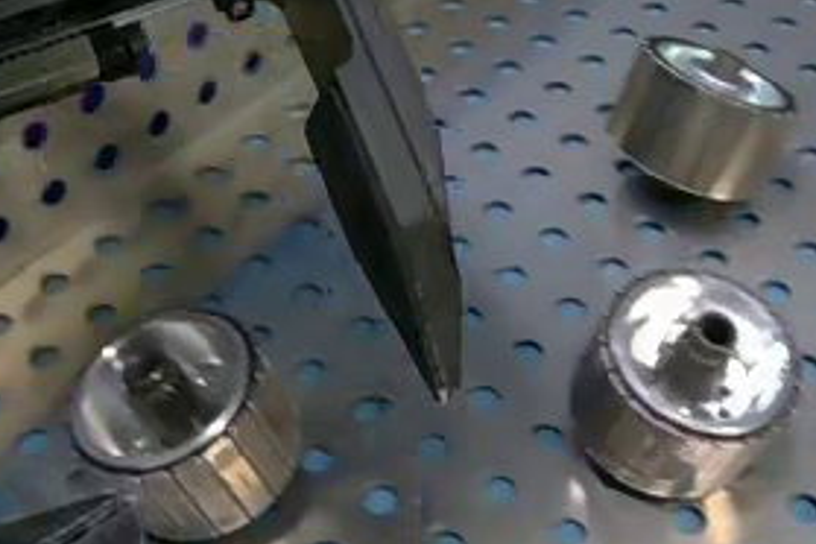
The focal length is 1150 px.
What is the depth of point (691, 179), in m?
0.245
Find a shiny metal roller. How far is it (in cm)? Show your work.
Location: (697, 118)
Opposite edges: (623, 85), (778, 154)
Apparent size = sqrt((778 - 623)^2 + (154 - 85)^2) = 170 px
True size: about 3.6 cm
Depth = focal length * true size / apparent size = 1150 * 3.6 / 170 = 24.4 cm
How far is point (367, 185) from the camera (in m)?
0.182
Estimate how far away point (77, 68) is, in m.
0.191
